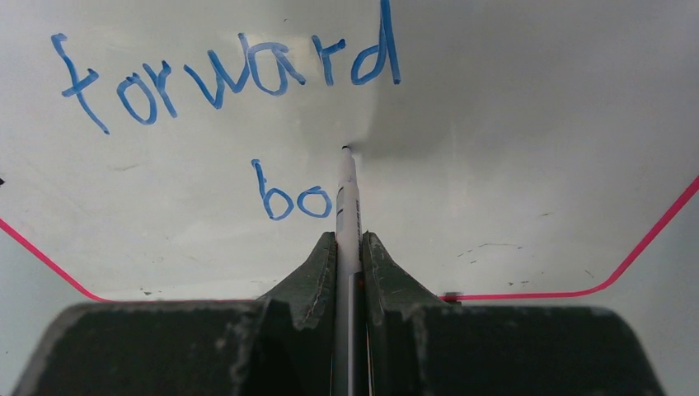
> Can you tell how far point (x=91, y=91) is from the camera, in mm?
162 mm
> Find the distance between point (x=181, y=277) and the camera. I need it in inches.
10.8 in
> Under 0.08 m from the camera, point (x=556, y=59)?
no
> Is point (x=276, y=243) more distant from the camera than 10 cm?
yes
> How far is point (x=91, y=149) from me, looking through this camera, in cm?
18.6 cm
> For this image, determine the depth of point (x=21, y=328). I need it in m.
0.321 m
